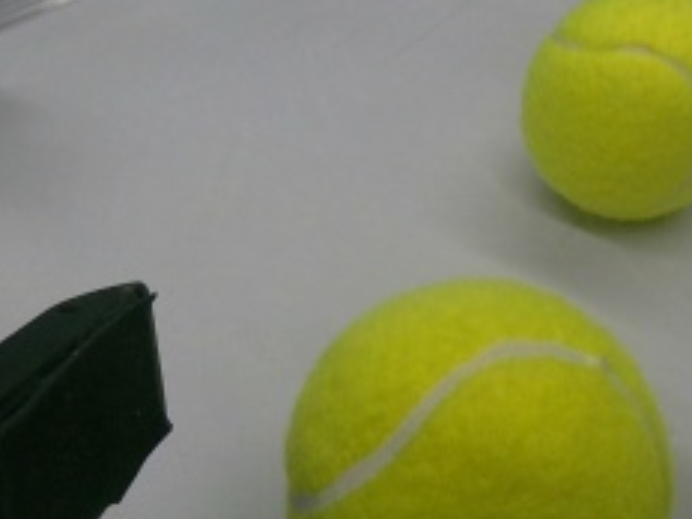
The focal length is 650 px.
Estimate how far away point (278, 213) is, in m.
0.219
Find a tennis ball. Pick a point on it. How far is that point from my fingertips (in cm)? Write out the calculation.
Where the fingertips would meet: pixel (473, 323), depth ≈ 11.2 cm
Tennis ball: pixel (478, 448), depth ≈ 8.5 cm
Forward = object depth − fingertip depth = 8.5 − 11.2 = -2.7 cm
Right of the fingertips ≈ -0.1 cm
Down from the fingertips ≈ 1.5 cm
Distance = √(forward² + right² + down²) = √((-2.7)² + (-0.1)² + 1.5²) = 3.1 cm
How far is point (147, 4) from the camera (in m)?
0.344
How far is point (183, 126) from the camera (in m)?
0.260
